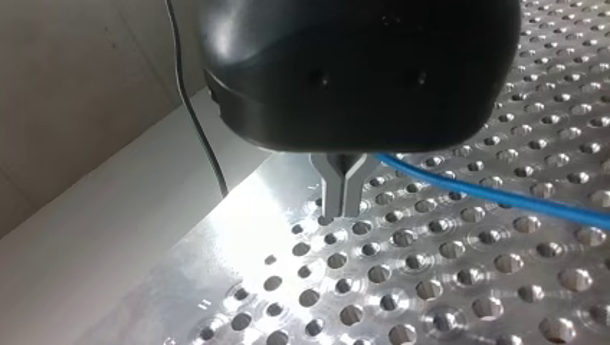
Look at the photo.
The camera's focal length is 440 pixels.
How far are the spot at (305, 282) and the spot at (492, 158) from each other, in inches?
3.9

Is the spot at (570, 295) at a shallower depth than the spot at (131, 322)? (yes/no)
Yes.

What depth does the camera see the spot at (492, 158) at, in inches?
7.7

